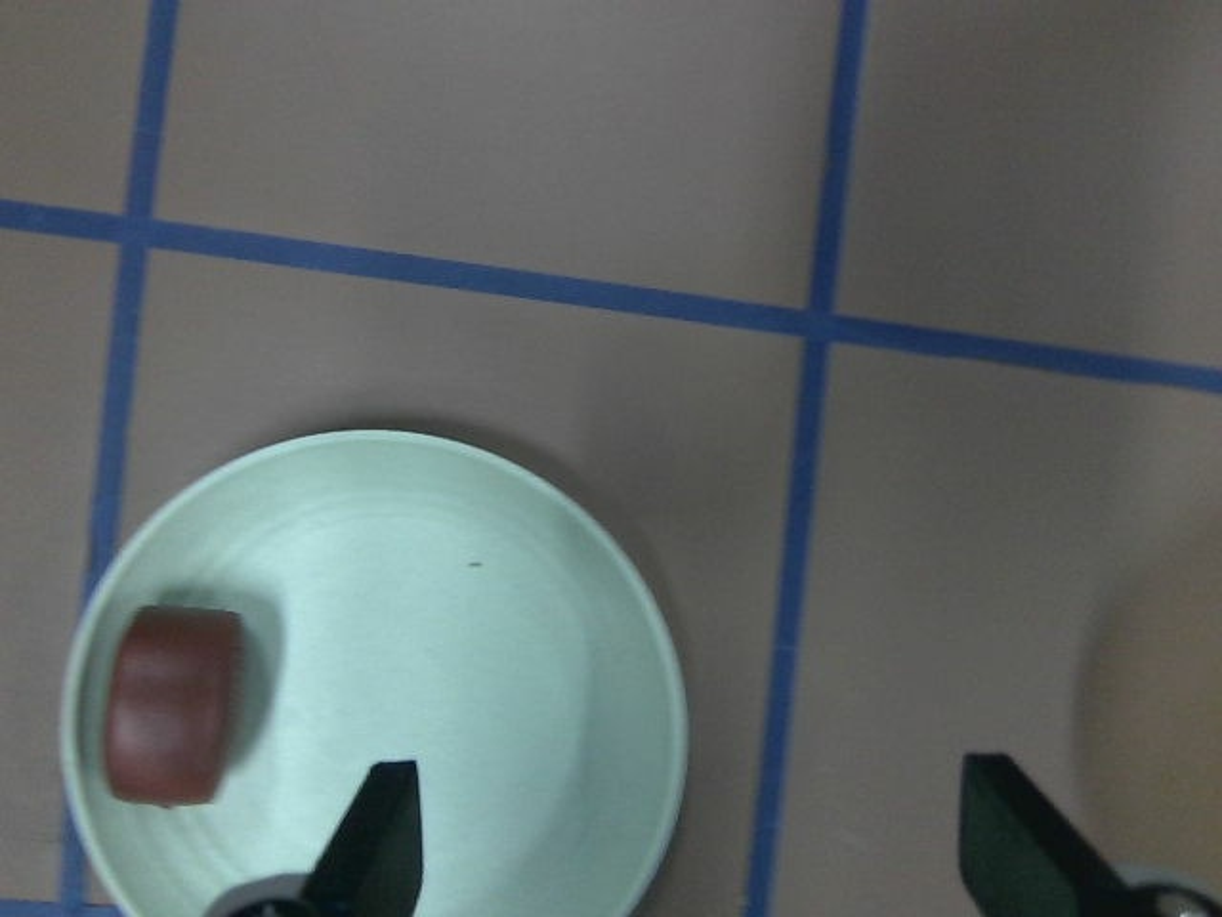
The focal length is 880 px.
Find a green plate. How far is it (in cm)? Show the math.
Location: (440, 610)
Edges: (67, 674), (678, 674)
Apparent size = 678 - 67 = 611 px
Physical size ≈ 19.7 cm
Distance = focal length × physical size / apparent size = 880 × 19.7 / 611 = 28.4 cm
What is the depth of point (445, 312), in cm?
31.3
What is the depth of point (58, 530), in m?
0.306
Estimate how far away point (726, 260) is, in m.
0.319
